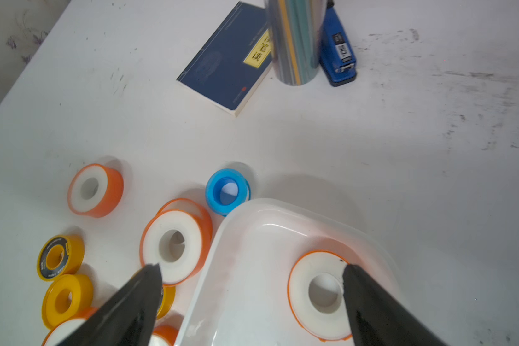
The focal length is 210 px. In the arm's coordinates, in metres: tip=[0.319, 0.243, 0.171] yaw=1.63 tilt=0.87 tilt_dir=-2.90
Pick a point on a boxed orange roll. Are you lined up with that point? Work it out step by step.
Boxed orange roll: pixel (304, 272)
Going straight down, the gripper lands at: (276, 259)
Offset right in the image ≈ 0.028 m
Offset up in the image ≈ -0.009 m
Image right, in the arm's axes = (cos(yaw), sin(yaw)) = (cos(1.63), sin(1.63)) = (-0.059, 0.998)
Image up, in the arm's axes = (-sin(yaw), cos(yaw)) = (-0.998, -0.059)
Move = offset right × image right + offset up × image up = 0.028 × (-0.059, 0.998) + (-0.009) × (-0.998, -0.059) = (0.007, 0.028) m
Goal = tip + move = (0.319, 0.243) + (0.007, 0.028) = (0.326, 0.271) m
Length of the move = √(0.007² + 0.028²) = 0.029 m
Lined up (within 0.02 m)? 0.029 ≥ 0.02, so no
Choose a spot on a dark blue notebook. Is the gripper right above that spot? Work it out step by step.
Dark blue notebook: pixel (220, 62)
Going straight down, the gripper lands at: (276, 259)
Offset right in the image ≈ -0.080 m
Offset up in the image ≈ 0.273 m
Image right, in the arm's axes = (cos(yaw), sin(yaw)) = (cos(1.63), sin(1.63)) = (-0.059, 0.998)
Image up, in the arm's axes = (-sin(yaw), cos(yaw)) = (-0.998, -0.059)
Move = offset right × image right + offset up × image up = -0.080 × (-0.059, 0.998) + 0.273 × (-0.998, -0.059) = (-0.268, -0.096) m
Goal = tip + move = (0.319, 0.243) + (-0.268, -0.096) = (0.051, 0.147) m
Length of the move = √((-0.268)² + (-0.096)²) = 0.285 m
Lined up (within 0.02 m)? 0.285 ≥ 0.02, so no
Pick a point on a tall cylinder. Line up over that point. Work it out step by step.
Tall cylinder: pixel (297, 26)
Going straight down, the gripper lands at: (276, 259)
Offset right in the image ≈ 0.039 m
Offset up in the image ≈ 0.220 m
Image right, in the arm's axes = (cos(yaw), sin(yaw)) = (cos(1.63), sin(1.63)) = (-0.059, 0.998)
Image up, in the arm's axes = (-sin(yaw), cos(yaw)) = (-0.998, -0.059)
Move = offset right × image right + offset up × image up = 0.039 × (-0.059, 0.998) + 0.220 × (-0.998, -0.059) = (-0.222, 0.026) m
Goal = tip + move = (0.319, 0.243) + (-0.222, 0.026) = (0.097, 0.269) m
Length of the move = √((-0.222)² + 0.026²) = 0.224 m
Lined up before moving (within 0.02 m)? 0.224 ≥ 0.02, so no
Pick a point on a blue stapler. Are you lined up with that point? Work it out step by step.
Blue stapler: pixel (337, 53)
Going straight down, the gripper lands at: (276, 259)
Offset right in the image ≈ 0.090 m
Offset up in the image ≈ 0.231 m
Image right, in the arm's axes = (cos(yaw), sin(yaw)) = (cos(1.63), sin(1.63)) = (-0.059, 0.998)
Image up, in the arm's axes = (-sin(yaw), cos(yaw)) = (-0.998, -0.059)
Move = offset right × image right + offset up × image up = 0.090 × (-0.059, 0.998) + 0.231 × (-0.998, -0.059) = (-0.236, 0.076) m
Goal = tip + move = (0.319, 0.243) + (-0.236, 0.076) = (0.083, 0.319) m
Length of the move = √((-0.236)² + 0.076²) = 0.248 m
Lined up (within 0.02 m)? 0.248 ≥ 0.02, so no
